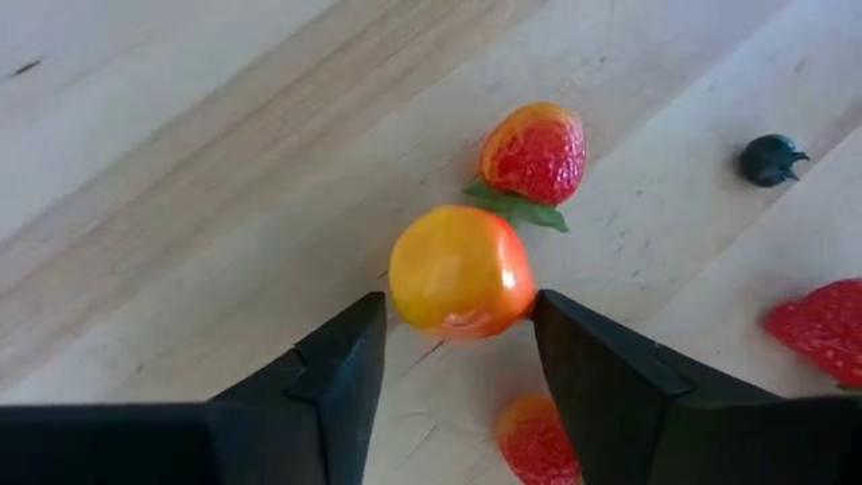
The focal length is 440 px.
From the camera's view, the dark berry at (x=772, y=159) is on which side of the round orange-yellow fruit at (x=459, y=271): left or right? right
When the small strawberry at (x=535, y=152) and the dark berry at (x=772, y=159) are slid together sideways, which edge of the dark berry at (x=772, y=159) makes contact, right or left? left
